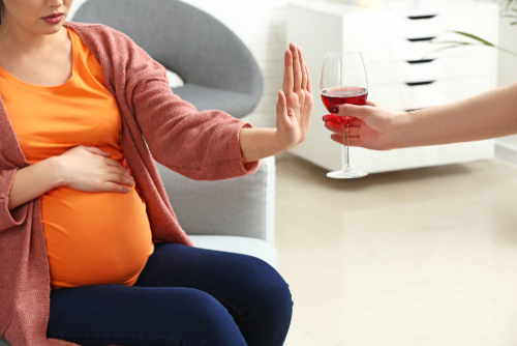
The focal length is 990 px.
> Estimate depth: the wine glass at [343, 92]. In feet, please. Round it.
roughly 6 ft
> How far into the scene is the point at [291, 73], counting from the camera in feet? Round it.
roughly 5 ft
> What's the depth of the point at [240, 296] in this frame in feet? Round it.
roughly 6 ft
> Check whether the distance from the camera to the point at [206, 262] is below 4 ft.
no
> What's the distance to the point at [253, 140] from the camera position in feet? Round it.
roughly 6 ft
